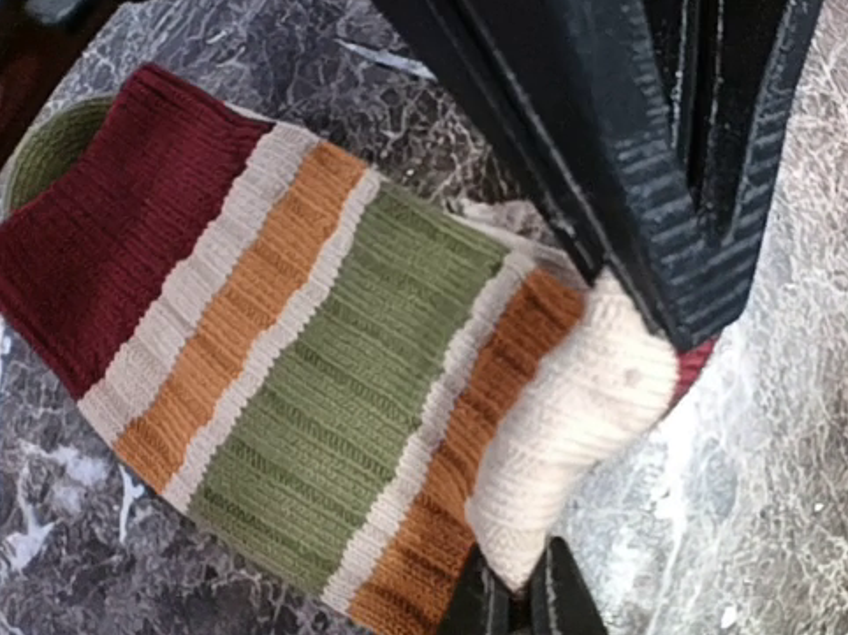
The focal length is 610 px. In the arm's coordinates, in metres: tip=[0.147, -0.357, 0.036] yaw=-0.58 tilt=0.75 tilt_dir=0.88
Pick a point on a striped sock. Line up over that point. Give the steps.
Striped sock: pixel (292, 347)
Where the gripper would land: (504, 533)
Error right in the picture ≈ -0.043 m
Error up in the picture ≈ 0.038 m
Picture right, in the arm's axes = (cos(yaw), sin(yaw)) = (cos(-0.58), sin(-0.58)) = (0.836, -0.548)
Picture up, in the arm's axes = (-sin(yaw), cos(yaw)) = (0.548, 0.836)
Move = error right × picture right + error up × picture up = -0.043 × (0.836, -0.548) + 0.038 × (0.548, 0.836) = (-0.015, 0.055) m
New position = tip + move = (0.147, -0.357) + (-0.015, 0.055) = (0.132, -0.302) m
Distance to move = √((-0.015)² + 0.055²) = 0.057 m
Already lined up (within 0.02 m)? 0.057 ≥ 0.02, so no
